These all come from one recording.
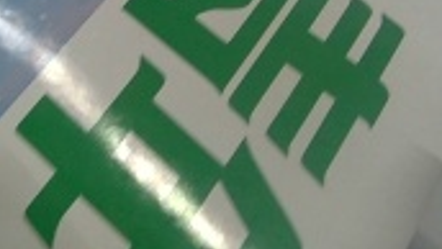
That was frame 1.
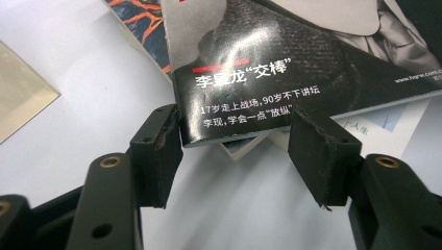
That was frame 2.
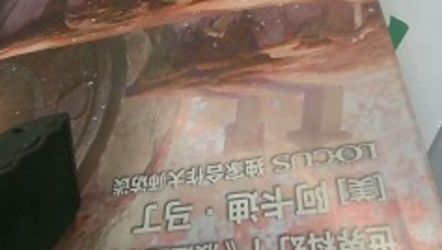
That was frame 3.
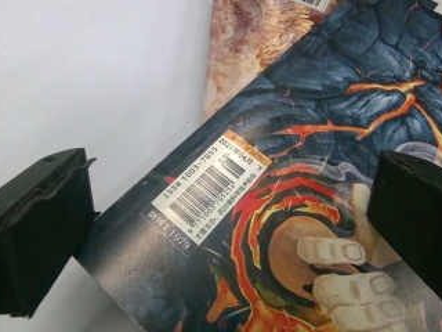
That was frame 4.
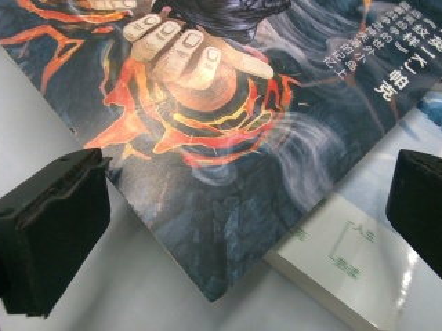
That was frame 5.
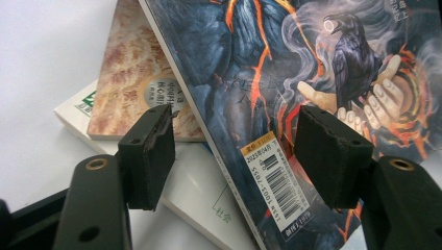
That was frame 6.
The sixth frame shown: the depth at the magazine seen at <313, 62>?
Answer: 12 cm
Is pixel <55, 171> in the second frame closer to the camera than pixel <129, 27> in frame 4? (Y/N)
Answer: Y
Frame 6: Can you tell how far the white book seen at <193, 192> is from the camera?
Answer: 11 cm
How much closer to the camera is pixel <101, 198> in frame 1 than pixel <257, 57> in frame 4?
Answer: 5 cm
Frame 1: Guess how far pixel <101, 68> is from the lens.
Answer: 11 cm
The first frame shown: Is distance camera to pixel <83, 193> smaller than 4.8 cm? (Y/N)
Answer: N
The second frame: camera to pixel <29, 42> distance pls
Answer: 19 cm
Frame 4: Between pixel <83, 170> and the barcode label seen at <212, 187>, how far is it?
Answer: 4 cm
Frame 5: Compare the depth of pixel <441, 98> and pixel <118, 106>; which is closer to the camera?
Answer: Pixel <118, 106>
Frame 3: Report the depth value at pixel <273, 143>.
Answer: 9 cm
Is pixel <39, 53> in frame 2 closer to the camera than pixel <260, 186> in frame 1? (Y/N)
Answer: N
